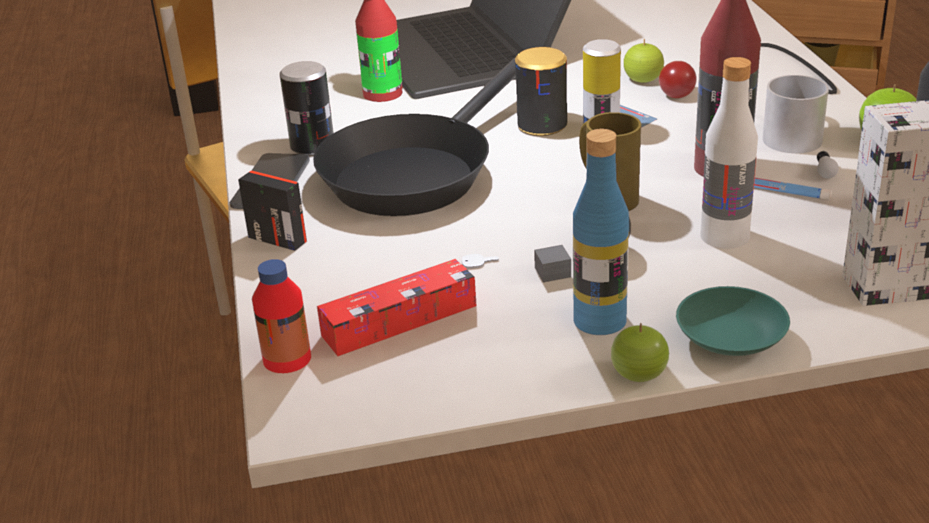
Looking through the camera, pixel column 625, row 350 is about 1.23 meters away.
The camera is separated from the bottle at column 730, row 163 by 1.41 meters.
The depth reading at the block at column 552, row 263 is 1.42 meters.
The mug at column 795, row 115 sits 1.64 meters from the camera.
